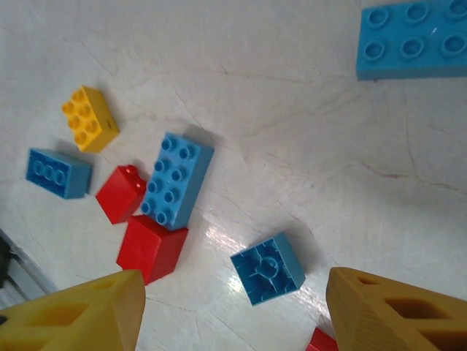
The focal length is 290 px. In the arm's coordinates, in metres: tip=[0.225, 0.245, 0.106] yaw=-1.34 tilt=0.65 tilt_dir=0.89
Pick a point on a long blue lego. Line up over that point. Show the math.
Long blue lego: pixel (412, 38)
Going straight down, the gripper lands at: (298, 237)
Error right in the picture: about 0.060 m
Error up in the picture: about 0.100 m
Picture right, in the arm's axes = (cos(yaw), sin(yaw)) = (cos(-1.34), sin(-1.34)) = (0.229, -0.973)
Picture up, in the arm's axes = (-sin(yaw), cos(yaw)) = (0.973, 0.229)
Move = error right * picture right + error up * picture up = 0.060 * (0.229, -0.973) + 0.100 * (0.973, 0.229) = (0.111, -0.035) m
Target = tip + move = (0.225, 0.245) + (0.111, -0.035) = (0.336, 0.210) m
Distance to move = sqrt(0.111^2 + (-0.035)^2) = 0.116 m
Already lined up (within 0.02 m)? 0.116 >= 0.02, so no
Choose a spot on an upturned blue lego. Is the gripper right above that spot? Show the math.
Upturned blue lego: pixel (268, 268)
Going straight down, the gripper lands at: (298, 237)
Error right in the picture: about -0.017 m
Error up in the picture: about -0.019 m
Picture right, in the arm's axes = (cos(yaw), sin(yaw)) = (cos(-1.34), sin(-1.34)) = (0.229, -0.973)
Picture up, in the arm's axes = (-sin(yaw), cos(yaw)) = (0.973, 0.229)
Move = error right * picture right + error up * picture up = -0.017 * (0.229, -0.973) + (-0.019) * (0.973, 0.229) = (-0.022, 0.012) m
Target = tip + move = (0.225, 0.245) + (-0.022, 0.012) = (0.203, 0.257) m
Distance to move = sqrt((-0.022)^2 + 0.012^2) = 0.025 m
Lined up (within 0.02 m)? 0.025 >= 0.02, so no
